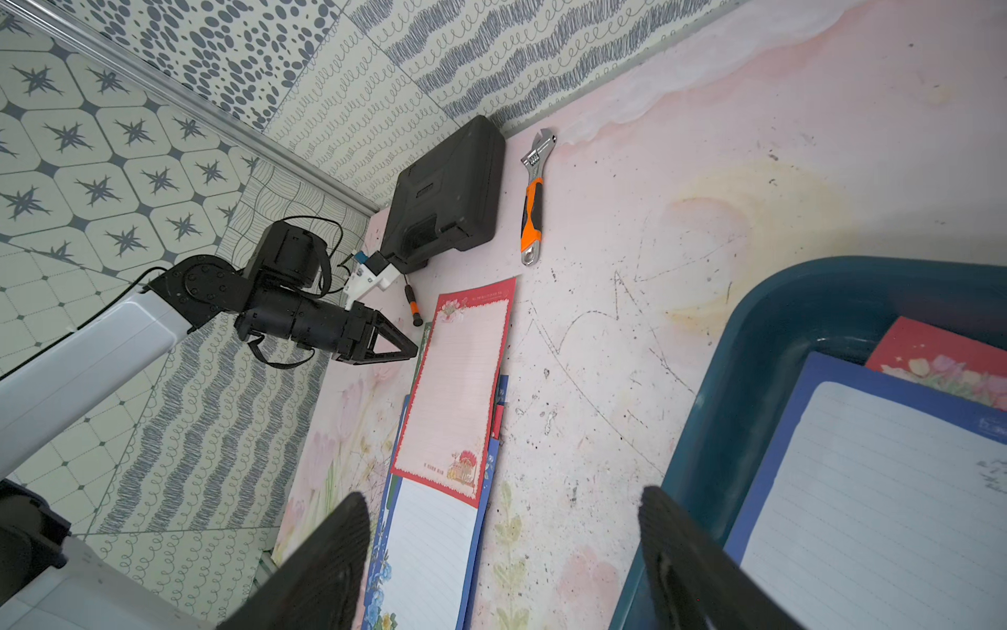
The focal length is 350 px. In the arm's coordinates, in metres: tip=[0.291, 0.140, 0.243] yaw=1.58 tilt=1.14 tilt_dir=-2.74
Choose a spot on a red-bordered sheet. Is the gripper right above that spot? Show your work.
Red-bordered sheet: at (438, 458)
Going straight down, the gripper lands at: (712, 526)
Offset right in the image ≈ -0.291 m
Offset up in the image ≈ 0.071 m
Image right, in the arm's axes = (cos(yaw), sin(yaw)) = (cos(1.58), sin(1.58)) = (-0.009, 1.000)
Image up, in the arm's axes = (-sin(yaw), cos(yaw)) = (-1.000, -0.009)
Move = offset right × image right + offset up × image up = -0.291 × (-0.009, 1.000) + 0.071 × (-1.000, -0.009) = (-0.068, -0.292) m
New position = tip + move = (0.291, 0.140) + (-0.068, -0.292) = (0.223, -0.152) m
Distance to move = √((-0.068)² + (-0.292)²) = 0.300 m
Lined up (within 0.02 m)? 0.300 ≥ 0.02, so no
